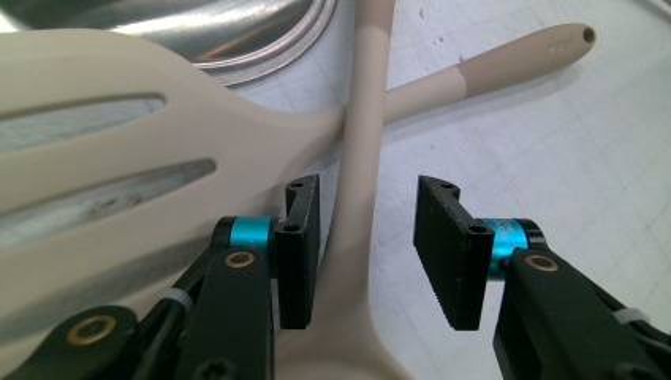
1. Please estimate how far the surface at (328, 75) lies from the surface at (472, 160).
7.6 centimetres
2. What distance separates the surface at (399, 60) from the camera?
15.9 centimetres
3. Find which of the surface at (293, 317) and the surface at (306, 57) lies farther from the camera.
the surface at (306, 57)
